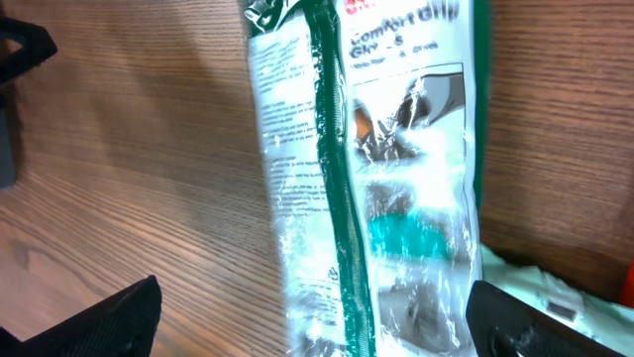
> What is the Euclidean distance from the gripper fingertips to the packet near 383,88?
10.7 cm
